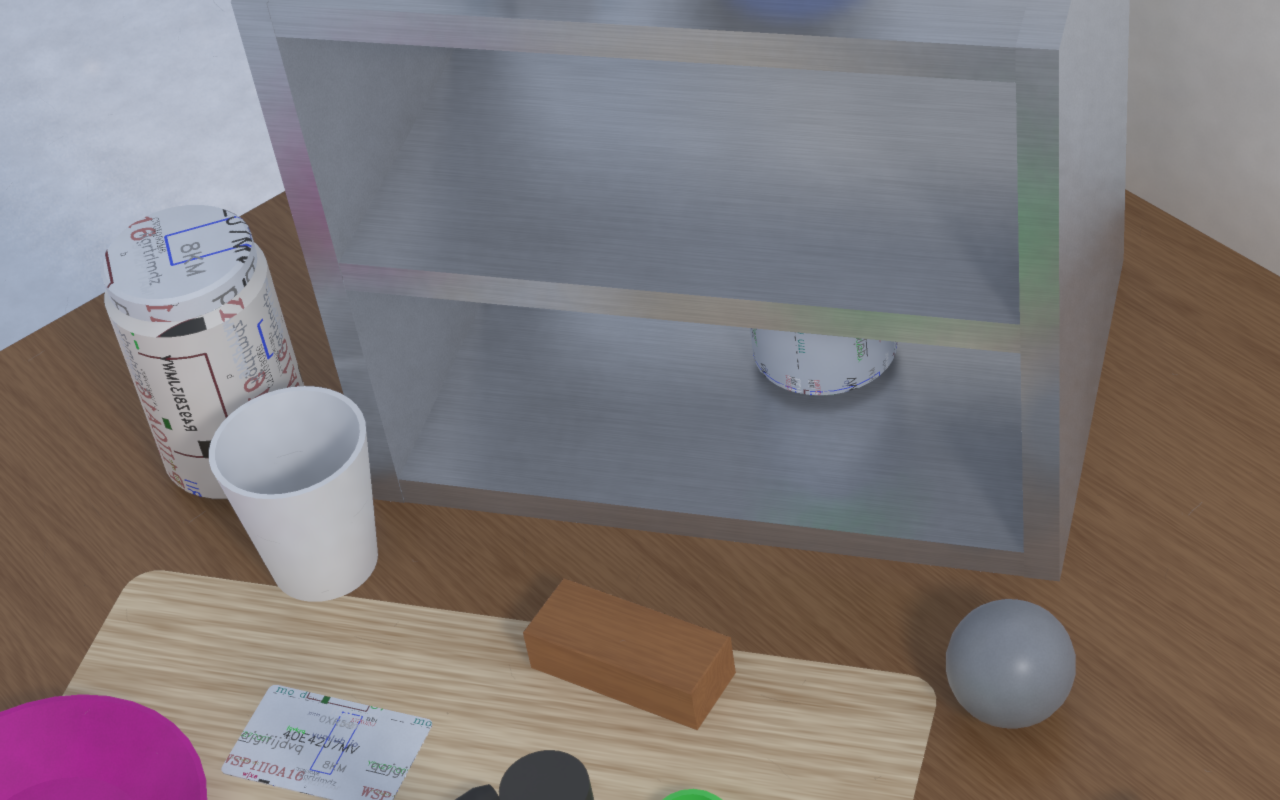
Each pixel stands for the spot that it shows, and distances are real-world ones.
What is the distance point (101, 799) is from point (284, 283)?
36.3 cm

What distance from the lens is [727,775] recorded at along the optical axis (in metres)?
1.052

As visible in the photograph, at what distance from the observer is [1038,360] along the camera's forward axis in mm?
1017

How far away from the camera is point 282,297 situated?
1.333 meters

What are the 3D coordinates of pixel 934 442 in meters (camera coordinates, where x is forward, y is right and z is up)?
(1.163, 0.145, -0.021)

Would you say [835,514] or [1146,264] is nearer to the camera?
[835,514]

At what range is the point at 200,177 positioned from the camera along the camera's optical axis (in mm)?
2776

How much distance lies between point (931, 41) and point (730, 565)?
12.69 inches

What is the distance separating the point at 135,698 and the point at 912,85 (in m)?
0.474

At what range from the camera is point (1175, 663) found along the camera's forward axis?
1.067 metres

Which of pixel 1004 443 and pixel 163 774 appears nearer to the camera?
pixel 163 774

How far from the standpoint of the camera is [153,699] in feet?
3.696

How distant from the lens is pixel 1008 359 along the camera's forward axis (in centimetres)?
120.0

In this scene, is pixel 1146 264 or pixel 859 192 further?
pixel 1146 264

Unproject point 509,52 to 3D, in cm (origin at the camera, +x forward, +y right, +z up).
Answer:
(119.9, -6.6, 17.6)

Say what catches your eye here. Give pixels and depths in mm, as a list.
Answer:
- cup (293, 455): 1167 mm
- card (327, 746): 1091 mm

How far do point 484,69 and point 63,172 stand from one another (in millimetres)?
1739

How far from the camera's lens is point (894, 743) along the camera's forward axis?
3.457 feet
